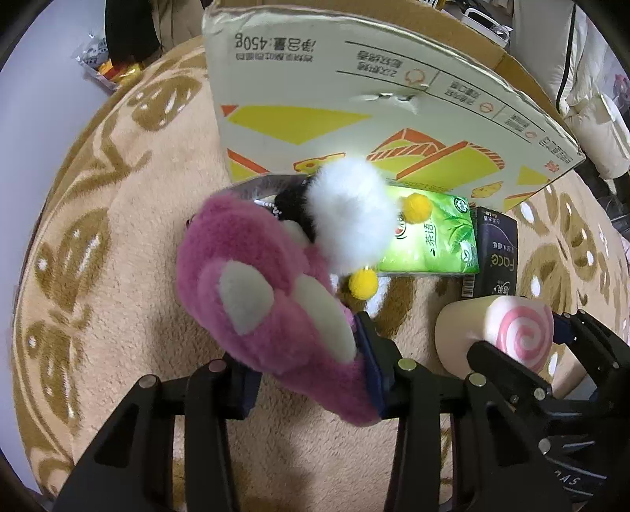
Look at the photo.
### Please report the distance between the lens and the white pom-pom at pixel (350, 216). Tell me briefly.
Estimated at 0.106 m.

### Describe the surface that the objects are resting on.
They are resting on a soft, fuzzy tan cloth with a brown pattern.

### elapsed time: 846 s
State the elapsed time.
846 s

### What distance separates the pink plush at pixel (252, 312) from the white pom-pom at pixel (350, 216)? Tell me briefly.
approx 0.062 m

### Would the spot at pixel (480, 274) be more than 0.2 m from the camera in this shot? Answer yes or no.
No.

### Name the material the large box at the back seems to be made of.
Cardboard

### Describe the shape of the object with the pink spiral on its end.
It is roughly cylindrical, like a short roll with a rounded end.

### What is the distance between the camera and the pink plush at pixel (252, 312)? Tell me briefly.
Roughly 0.068 m from the viewpoint.

